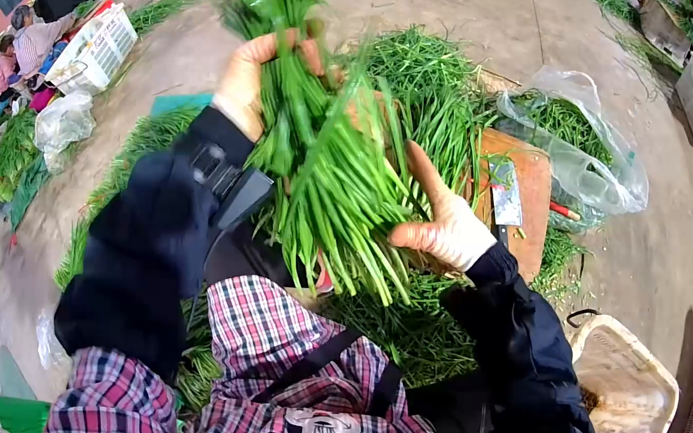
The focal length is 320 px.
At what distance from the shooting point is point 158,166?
235 mm

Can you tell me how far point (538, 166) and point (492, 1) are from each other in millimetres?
1539

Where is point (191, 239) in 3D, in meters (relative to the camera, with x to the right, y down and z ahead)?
(-0.136, 0.020, 0.255)

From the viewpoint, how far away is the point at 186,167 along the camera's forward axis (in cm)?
24.5

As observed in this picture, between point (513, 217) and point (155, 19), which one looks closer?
point (513, 217)

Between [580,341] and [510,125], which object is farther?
[510,125]

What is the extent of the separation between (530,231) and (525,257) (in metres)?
0.062

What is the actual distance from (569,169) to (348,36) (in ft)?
3.745

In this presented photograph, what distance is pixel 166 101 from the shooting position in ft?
3.912

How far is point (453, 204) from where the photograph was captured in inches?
12.50

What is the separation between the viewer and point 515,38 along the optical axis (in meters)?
1.323

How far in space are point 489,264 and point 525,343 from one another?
88 mm

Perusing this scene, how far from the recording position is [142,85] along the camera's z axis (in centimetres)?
140.4

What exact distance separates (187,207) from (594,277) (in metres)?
1.132

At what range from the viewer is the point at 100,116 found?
4.201 feet

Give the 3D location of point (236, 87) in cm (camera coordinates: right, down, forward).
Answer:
(-9.9, -11.6, 25.6)

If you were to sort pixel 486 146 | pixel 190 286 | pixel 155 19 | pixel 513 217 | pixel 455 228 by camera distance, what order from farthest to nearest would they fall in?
1. pixel 155 19
2. pixel 486 146
3. pixel 513 217
4. pixel 455 228
5. pixel 190 286

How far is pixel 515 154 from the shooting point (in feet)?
2.241

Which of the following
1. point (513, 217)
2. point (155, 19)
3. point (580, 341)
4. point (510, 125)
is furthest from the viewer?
point (155, 19)

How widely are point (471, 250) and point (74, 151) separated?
6.040 ft

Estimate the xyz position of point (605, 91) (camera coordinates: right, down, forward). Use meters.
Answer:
(1.405, -0.666, 1.170)

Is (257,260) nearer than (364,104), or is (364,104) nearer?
(257,260)

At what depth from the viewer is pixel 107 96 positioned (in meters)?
1.340
